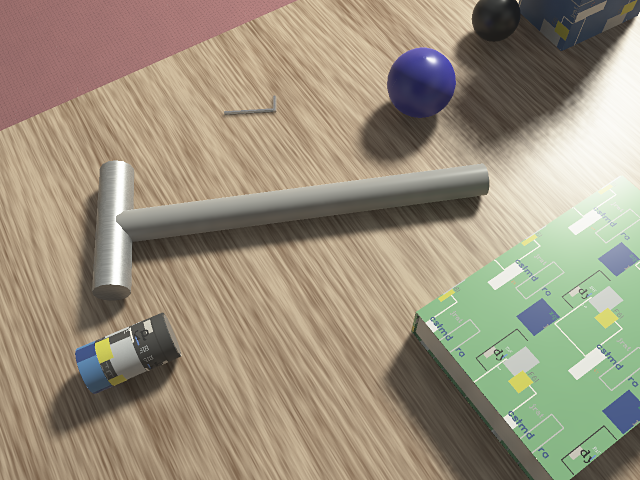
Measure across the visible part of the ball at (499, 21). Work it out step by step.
Physical span: about 4.1 cm
Edges: (472, 21), (519, 21)
Apparent span = 519 - 472 = 47 px
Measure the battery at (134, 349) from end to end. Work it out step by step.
Physical span: about 6.3 cm
Edges: (80, 373), (173, 333)
Apparent span = sqrt((173 - 80)^2 + (373 - 333)^2) = 101 px
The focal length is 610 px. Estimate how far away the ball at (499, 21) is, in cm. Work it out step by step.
Depth = focal length * physical span / apparent span = 610 * 4.1 / 47 = 53.2 cm
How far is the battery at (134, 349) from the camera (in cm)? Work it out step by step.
Depth = focal length * physical span / apparent span = 610 * 6.3 / 101 = 38.0 cm
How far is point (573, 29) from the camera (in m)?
0.538
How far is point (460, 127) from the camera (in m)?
0.519
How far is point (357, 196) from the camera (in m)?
0.460
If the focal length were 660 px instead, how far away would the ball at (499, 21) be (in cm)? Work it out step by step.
Depth = focal length * physical span / apparent span = 660 * 4.1 / 47 = 57.6 cm
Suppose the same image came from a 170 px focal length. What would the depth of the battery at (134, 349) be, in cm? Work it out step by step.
Depth = focal length * physical span / apparent span = 170 * 6.3 / 101 = 10.6 cm
